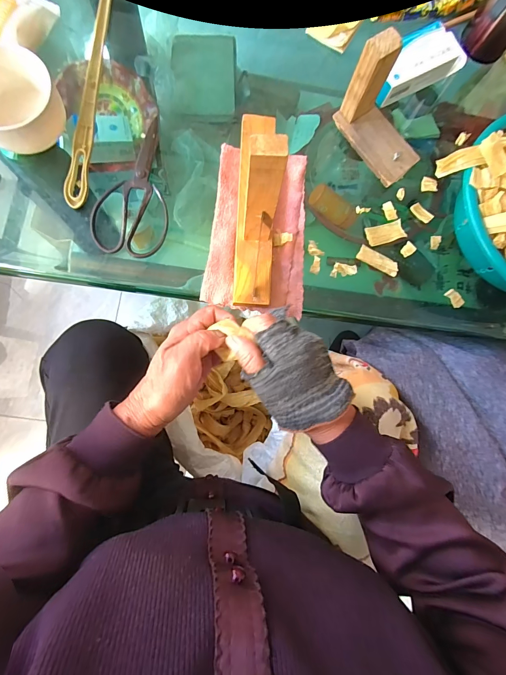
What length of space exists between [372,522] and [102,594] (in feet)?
0.756

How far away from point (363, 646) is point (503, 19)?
765 millimetres

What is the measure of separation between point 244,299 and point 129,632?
31.1 cm

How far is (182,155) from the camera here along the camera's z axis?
26.81 inches

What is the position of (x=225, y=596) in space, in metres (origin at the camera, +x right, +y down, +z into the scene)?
(-0.016, 0.152, 0.186)

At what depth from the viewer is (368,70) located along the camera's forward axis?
387 mm

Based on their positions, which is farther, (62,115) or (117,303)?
(117,303)

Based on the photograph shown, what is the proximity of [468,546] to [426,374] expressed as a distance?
0.784 ft

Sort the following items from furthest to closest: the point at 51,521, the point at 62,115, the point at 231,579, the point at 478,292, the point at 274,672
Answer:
the point at 478,292 > the point at 62,115 > the point at 51,521 > the point at 231,579 > the point at 274,672

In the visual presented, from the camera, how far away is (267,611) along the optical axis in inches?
7.25

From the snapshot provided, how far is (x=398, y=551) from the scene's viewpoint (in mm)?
288

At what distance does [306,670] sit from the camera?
0.165 m

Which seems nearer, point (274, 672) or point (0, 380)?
point (274, 672)

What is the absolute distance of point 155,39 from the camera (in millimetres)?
739

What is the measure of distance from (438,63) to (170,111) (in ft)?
1.716

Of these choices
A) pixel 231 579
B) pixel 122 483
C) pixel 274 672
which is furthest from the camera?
pixel 122 483

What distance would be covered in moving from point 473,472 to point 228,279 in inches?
16.93

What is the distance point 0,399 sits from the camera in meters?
0.790

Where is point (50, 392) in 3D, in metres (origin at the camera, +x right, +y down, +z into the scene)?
(-0.236, 0.064, 0.370)

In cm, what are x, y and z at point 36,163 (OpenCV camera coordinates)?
(-30.7, -24.7, 45.1)

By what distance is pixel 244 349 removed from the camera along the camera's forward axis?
282mm

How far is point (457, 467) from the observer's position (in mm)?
449
